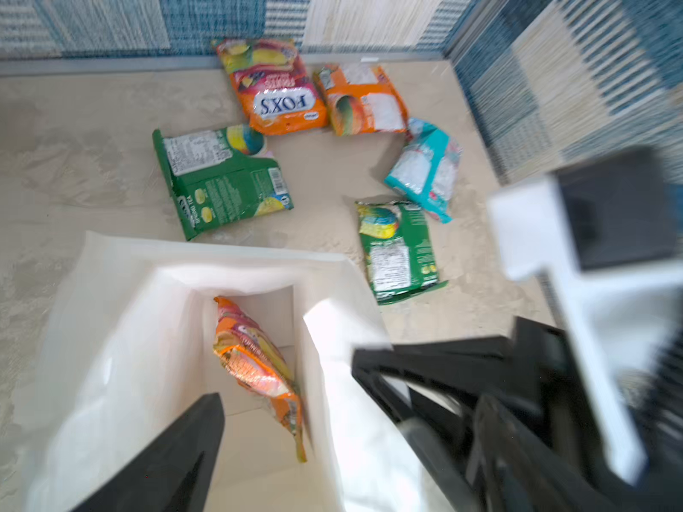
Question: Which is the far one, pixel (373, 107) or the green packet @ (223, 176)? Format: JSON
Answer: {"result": "pixel (373, 107)"}

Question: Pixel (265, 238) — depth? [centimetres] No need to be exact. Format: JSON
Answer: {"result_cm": 41}

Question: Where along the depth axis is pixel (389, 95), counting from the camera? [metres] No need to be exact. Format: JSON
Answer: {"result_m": 0.49}

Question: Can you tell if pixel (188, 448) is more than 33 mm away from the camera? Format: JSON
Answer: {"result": true}

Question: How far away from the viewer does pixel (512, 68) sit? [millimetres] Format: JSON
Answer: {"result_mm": 540}

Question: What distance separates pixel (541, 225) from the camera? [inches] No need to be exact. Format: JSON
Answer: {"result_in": 3}

